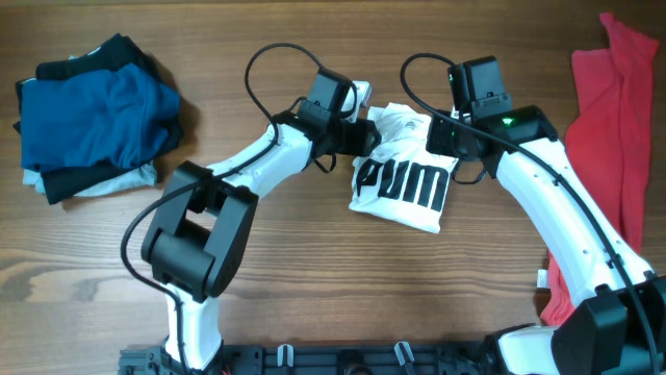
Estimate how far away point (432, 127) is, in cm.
71.6
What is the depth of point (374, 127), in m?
0.83
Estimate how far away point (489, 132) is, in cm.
54.2
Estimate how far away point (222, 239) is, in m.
0.48
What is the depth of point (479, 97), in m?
0.59
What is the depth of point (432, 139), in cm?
71.7
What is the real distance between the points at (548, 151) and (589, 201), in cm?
6.9
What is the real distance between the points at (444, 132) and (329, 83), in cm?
18.8
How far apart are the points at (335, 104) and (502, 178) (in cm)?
28.9
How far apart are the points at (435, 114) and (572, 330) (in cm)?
37.1
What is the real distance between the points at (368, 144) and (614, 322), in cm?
50.0
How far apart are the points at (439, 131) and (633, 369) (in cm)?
39.3
